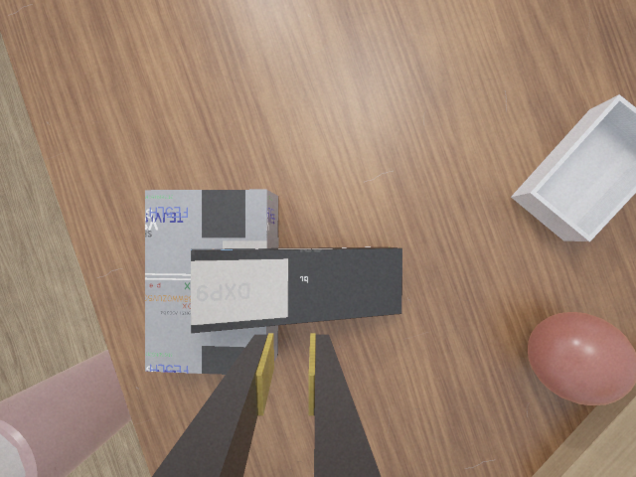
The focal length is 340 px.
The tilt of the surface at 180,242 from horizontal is 0 deg.
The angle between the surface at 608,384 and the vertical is 78 deg.
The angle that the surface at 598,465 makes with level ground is 0 deg.
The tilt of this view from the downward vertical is 5 deg.
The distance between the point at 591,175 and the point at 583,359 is 5 inches.
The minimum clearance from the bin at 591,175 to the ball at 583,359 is 2 inches.
